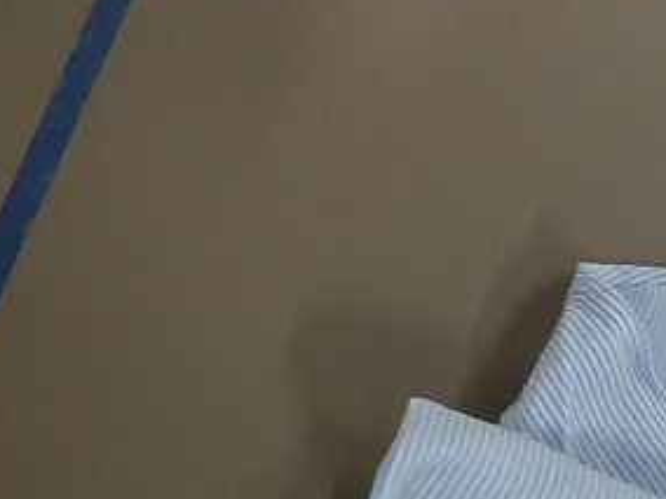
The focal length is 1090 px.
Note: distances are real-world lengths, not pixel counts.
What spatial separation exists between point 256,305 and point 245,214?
28 millimetres

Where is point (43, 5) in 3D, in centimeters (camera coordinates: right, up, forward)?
(-8.7, 7.4, 33.9)

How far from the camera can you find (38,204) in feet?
1.087

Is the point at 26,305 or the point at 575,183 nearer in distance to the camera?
the point at 26,305

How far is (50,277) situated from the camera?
0.329 m

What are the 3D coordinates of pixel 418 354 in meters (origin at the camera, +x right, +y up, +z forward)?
(0.027, -0.033, 0.338)

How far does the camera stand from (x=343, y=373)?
0.335 meters

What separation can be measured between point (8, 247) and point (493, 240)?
0.147 m

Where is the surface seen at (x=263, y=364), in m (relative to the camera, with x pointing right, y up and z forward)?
(-0.021, -0.035, 0.332)

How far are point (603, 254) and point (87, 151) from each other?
0.164 metres

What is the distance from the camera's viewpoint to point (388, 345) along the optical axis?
1.107 feet

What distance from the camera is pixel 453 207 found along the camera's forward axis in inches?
13.56

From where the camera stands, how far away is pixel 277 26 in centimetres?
34.5

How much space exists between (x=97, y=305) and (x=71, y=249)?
0.060 ft

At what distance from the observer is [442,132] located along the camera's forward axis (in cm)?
34.7

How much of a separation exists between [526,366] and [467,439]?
0.055 m

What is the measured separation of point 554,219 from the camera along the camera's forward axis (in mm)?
348

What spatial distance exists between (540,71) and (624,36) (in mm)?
32

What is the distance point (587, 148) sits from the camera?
351mm

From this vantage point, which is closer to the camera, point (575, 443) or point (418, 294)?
point (575, 443)
